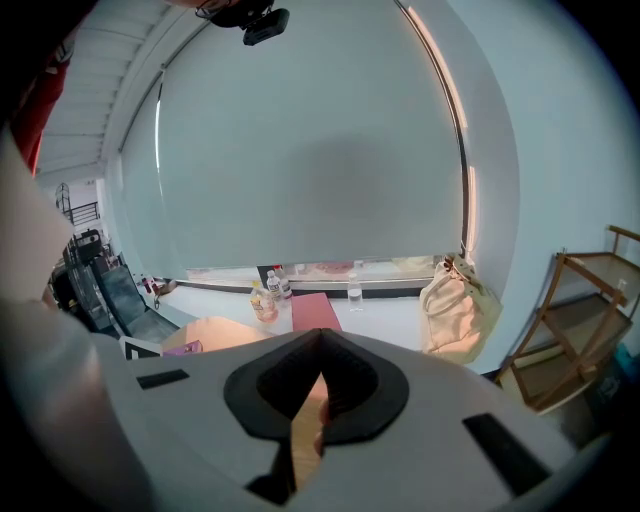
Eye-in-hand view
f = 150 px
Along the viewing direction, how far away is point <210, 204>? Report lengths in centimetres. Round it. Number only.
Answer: 68
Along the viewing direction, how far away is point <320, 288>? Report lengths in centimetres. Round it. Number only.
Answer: 79
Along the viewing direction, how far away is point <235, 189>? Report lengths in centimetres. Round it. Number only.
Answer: 61
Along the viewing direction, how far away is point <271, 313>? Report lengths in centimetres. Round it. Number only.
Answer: 66
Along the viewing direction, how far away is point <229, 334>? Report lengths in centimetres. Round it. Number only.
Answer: 52
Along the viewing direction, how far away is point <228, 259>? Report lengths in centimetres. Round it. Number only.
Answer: 76
